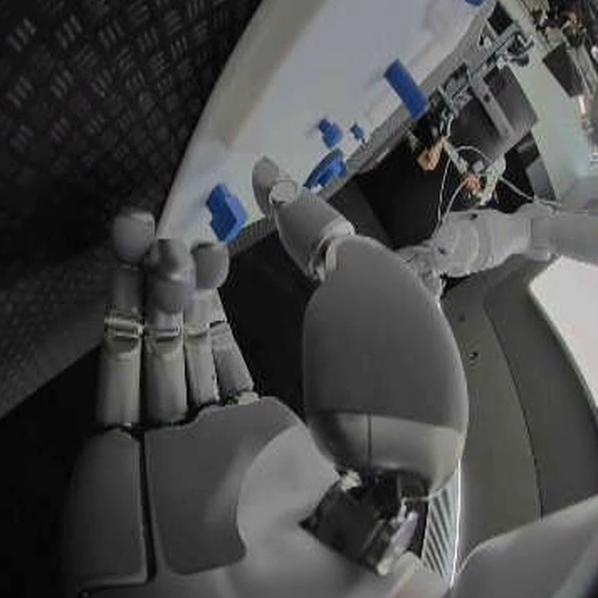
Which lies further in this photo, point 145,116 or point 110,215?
point 110,215

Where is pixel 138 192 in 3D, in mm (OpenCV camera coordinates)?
(-73, -39, 81)

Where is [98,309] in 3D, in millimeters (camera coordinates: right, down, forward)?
(-145, 10, 123)

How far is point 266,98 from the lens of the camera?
6.8 centimetres

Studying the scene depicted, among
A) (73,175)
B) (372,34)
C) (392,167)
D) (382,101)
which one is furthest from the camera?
(392,167)

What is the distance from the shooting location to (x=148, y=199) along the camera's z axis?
0.296ft

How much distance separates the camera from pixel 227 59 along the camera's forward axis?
0.208ft

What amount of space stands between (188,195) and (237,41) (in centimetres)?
7.1

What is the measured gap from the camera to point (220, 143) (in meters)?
0.094

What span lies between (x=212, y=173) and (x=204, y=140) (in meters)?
0.028

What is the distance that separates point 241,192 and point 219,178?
4.3 centimetres

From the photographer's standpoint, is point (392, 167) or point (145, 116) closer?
point (145, 116)

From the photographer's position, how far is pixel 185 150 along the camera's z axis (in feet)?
0.283

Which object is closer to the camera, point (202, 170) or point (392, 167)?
point (202, 170)

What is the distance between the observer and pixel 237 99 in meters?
0.068

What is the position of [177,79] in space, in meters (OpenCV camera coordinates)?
(-0.040, -0.060, 0.054)

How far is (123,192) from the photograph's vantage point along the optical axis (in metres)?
0.073

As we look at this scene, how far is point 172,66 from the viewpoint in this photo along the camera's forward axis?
4.9cm

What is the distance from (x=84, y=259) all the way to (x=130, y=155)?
2.16 inches

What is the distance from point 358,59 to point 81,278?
0.177 metres

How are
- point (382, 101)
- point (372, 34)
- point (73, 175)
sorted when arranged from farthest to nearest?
point (382, 101), point (372, 34), point (73, 175)

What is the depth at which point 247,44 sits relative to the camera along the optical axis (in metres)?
0.057

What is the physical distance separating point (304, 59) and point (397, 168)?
3.605m
